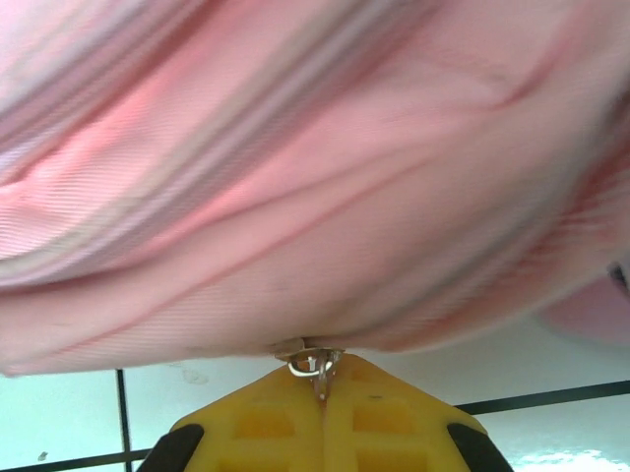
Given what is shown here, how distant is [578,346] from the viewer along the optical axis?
0.130m

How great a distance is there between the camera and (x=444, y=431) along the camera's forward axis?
60 mm

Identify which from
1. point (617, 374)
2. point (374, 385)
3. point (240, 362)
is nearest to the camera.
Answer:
point (374, 385)

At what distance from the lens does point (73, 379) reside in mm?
179

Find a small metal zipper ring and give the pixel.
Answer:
[313, 362]

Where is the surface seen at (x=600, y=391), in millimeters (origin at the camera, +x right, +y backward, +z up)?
(94, -126, -50)

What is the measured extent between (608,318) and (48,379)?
0.233m

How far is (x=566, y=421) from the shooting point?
0.127 m

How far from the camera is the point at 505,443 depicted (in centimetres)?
13.1

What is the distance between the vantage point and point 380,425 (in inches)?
2.81

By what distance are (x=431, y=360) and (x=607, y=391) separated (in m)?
0.056

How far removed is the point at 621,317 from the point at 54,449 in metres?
0.236

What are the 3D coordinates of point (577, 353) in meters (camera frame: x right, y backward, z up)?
(0.088, -0.130, -0.038)

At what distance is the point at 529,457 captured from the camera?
0.129 m

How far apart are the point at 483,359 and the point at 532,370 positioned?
1.6 cm

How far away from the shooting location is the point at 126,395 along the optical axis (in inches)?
6.72

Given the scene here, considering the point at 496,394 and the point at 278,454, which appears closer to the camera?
the point at 278,454

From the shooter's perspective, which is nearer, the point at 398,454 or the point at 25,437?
the point at 398,454
